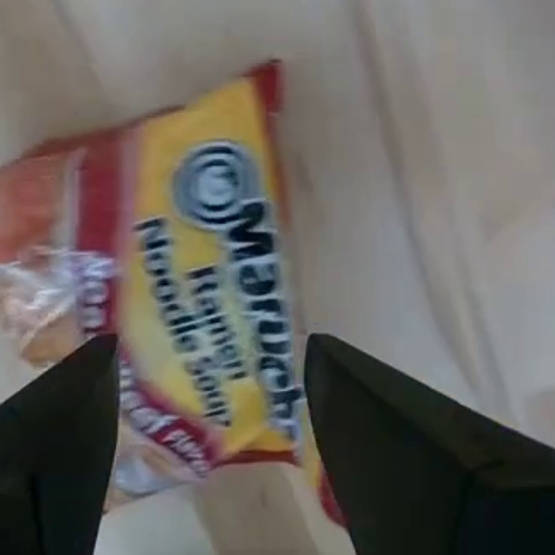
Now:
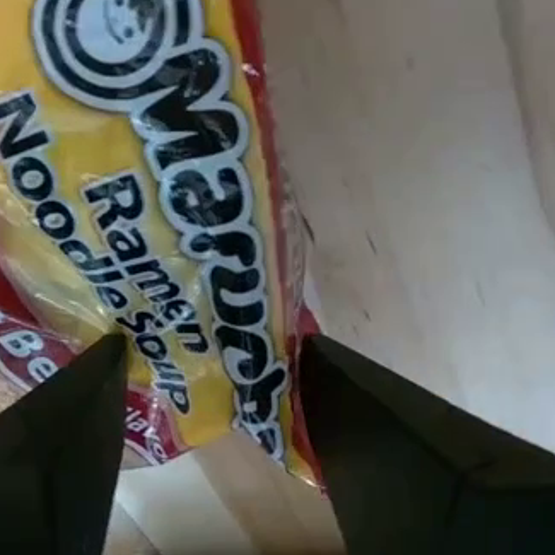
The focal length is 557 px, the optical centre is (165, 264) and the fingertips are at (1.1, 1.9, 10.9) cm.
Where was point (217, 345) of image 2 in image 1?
[256, 371]
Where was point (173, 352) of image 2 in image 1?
[221, 383]
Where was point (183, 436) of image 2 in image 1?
[225, 444]
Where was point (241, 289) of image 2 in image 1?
[275, 332]
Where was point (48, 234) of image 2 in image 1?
[159, 299]
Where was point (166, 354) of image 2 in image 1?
[216, 386]
